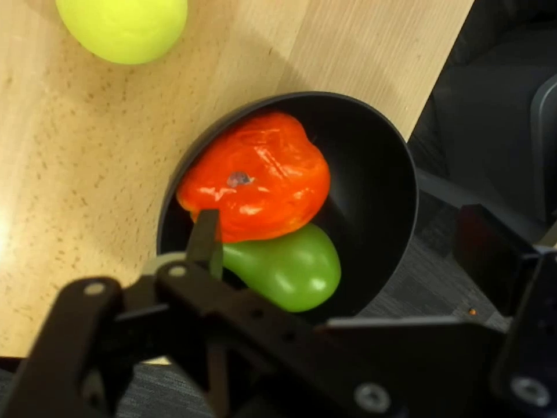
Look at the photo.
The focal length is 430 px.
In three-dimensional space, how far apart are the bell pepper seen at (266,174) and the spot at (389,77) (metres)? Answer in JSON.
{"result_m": 0.147}

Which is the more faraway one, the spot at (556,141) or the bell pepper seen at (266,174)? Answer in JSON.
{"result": "spot at (556,141)"}

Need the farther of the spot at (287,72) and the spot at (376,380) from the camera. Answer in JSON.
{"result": "spot at (287,72)"}

